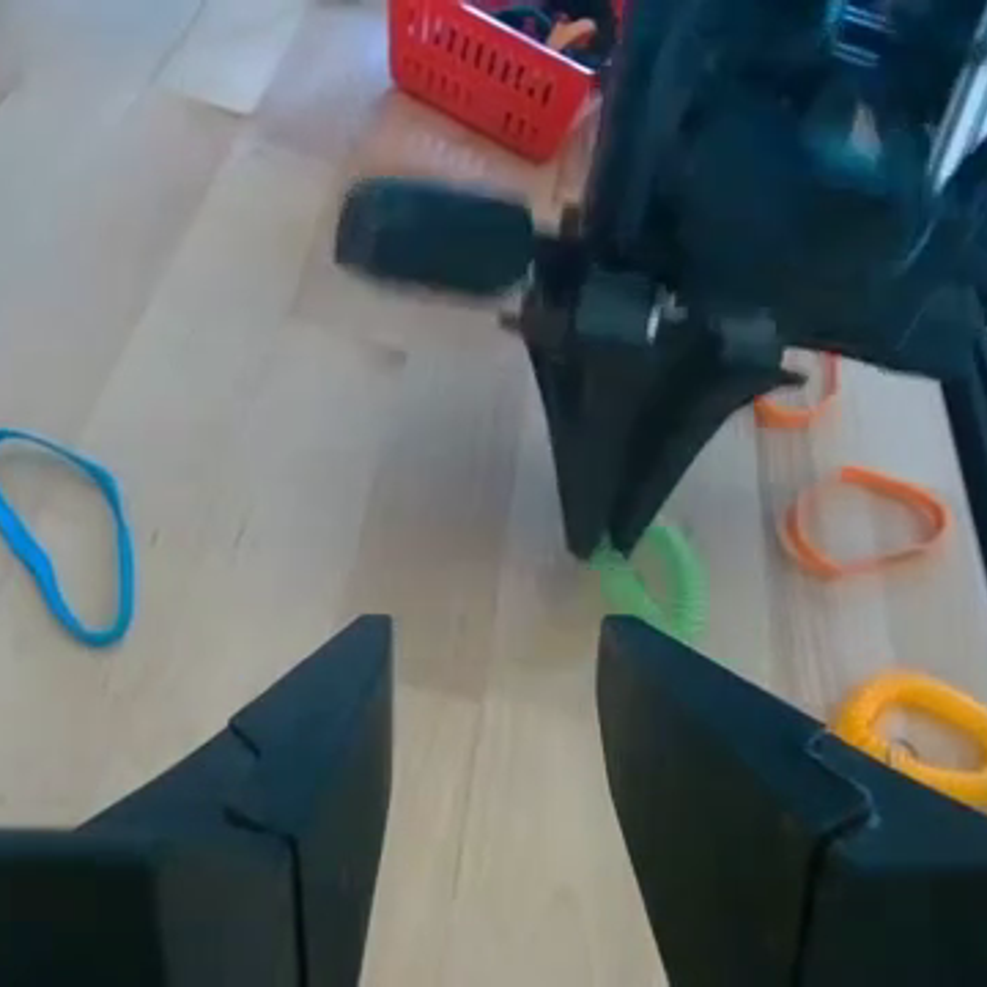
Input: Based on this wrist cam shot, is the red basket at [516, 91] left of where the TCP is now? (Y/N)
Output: N
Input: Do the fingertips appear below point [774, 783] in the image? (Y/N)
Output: N
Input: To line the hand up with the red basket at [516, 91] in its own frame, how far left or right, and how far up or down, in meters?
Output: 0.035m right, 0.092m up
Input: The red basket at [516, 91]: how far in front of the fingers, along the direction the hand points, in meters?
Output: 0.332m
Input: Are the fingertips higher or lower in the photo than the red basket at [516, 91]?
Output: lower
